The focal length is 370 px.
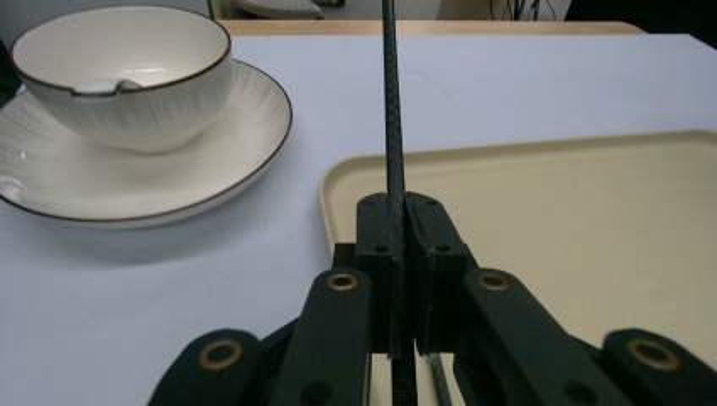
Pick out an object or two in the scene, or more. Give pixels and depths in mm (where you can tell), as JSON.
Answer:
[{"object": "beige tray", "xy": [548, 170], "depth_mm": 286}, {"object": "white bowl", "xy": [127, 76]}, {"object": "thin black chopstick", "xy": [389, 102]}, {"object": "white plate", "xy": [171, 180], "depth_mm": 237}]

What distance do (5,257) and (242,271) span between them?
12.5 cm

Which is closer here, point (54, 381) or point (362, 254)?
point (362, 254)

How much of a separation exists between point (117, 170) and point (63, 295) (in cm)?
8.7

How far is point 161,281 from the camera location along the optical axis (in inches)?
7.68

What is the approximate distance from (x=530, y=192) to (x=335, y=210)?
14.4 centimetres

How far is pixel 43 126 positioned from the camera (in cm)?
24.6

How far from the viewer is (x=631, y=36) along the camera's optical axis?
0.51 meters

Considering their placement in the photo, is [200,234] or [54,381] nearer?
[54,381]

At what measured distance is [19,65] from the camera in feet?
0.65

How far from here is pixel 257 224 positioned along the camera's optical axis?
227mm

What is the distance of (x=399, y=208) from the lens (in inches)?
3.60

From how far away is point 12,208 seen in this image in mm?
217

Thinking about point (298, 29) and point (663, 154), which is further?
point (298, 29)

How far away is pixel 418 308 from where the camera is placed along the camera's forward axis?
78 millimetres

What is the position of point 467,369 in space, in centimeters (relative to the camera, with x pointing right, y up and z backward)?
(2.0, -3.1, -6.8)

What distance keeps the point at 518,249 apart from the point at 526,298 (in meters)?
0.18

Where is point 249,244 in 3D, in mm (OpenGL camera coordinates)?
(-64, -24, -216)
